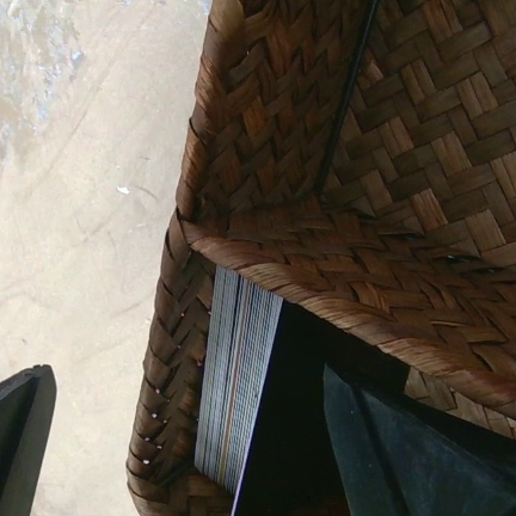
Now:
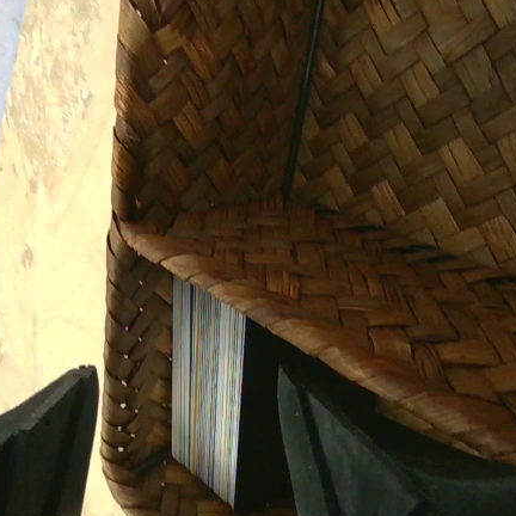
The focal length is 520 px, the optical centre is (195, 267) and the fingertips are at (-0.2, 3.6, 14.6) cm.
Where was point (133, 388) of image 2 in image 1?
[166, 398]
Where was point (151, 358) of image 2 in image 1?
[184, 365]
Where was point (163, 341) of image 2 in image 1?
[197, 347]
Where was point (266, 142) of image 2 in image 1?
[308, 142]
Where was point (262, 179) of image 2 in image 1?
[299, 180]
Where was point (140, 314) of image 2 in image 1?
[182, 319]
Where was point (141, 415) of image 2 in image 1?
[169, 425]
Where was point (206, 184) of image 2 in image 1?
[253, 183]
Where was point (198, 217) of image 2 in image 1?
[250, 219]
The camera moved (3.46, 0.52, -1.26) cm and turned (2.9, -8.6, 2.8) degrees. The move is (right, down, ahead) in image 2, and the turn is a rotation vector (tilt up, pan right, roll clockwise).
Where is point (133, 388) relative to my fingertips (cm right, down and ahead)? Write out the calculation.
Same point in image 1: (166, 398)
Lens distortion: small
With the camera's turn undone = (166, 398) rotated by (-2.9, 8.6, -2.8) degrees = (252, 426)
Parallax in x = 252 - 133 = 119 px
Pixels from centre = 252 - 195 = 57 px
Depth = (focal length * move right - pixels from centre * move ahead) / parallax = (520 * 3.46 - 57 * (-1.26)) / 119 = (1799.2 - (-71.82)) / 119 = 1871.02 / 119 = 15.7 cm
Right of the camera = (x - centre x) * depth / focal length = (133 - 195) * 15.7 / 520 = -1.9 cm
Down from the camera = (y - centre y) * depth / focal length = (388 - 267) * 15.7 / 520 = 3.7 cm
From the fingertips = (right, down, depth) - fingertips = (-1.9, 3.7, 15.7) - (-0.2, 3.6, 14.6) = (-1.7, 0.1, 1.1) cm
Is that point where the fingertips would close? maybe
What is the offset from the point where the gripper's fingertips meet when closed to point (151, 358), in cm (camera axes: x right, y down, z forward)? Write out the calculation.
Same point in image 1: (184, 365)
Lens distortion: small
With the camera's turn undone = (184, 365) rotated by (-2.9, 8.6, -2.8) degrees = (268, 392)
Parallax in x = 268 - 151 = 117 px
Pixels from centre = 268 - 195 = 73 px
Depth = (focal length * move right - pixels from centre * move ahead) / parallax = (520 * 3.46 - 73 * (-1.26)) / 117 = (1799.2 - (-91.98)) / 117 = 1891.18 / 117 = 16.2 cm
Right of the camera = (x - centre x) * depth / focal length = (151 - 195) * 16.2 / 520 = -1.4 cm
Down from the camera = (y - centre y) * depth / focal length = (358 - 267) * 16.2 / 520 = 2.8 cm
From the fingertips = (right, down, depth) - fingertips = (-1.4, 2.8, 16.2) - (-0.2, 3.6, 14.6) = (-1.2, -0.8, 1.6) cm
Is that point where the fingertips would close? no
